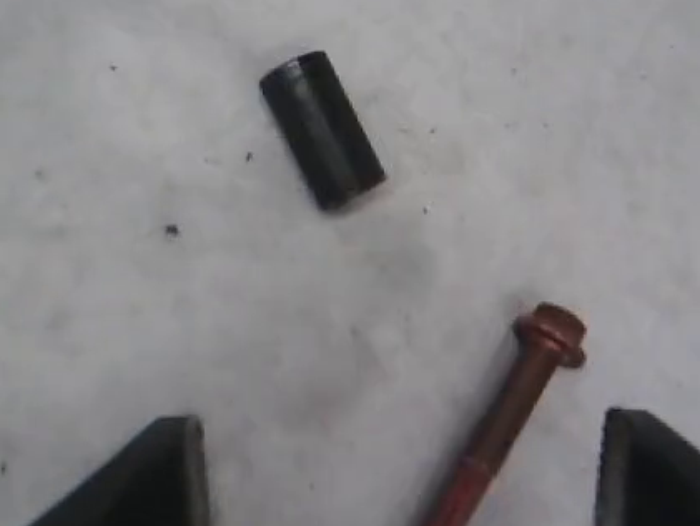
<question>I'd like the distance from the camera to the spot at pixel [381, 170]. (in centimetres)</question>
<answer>19.8</answer>
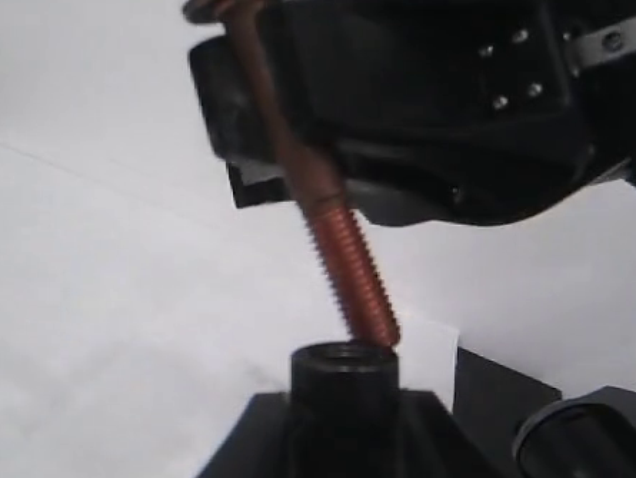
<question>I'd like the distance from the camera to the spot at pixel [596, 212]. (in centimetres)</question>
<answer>61.7</answer>
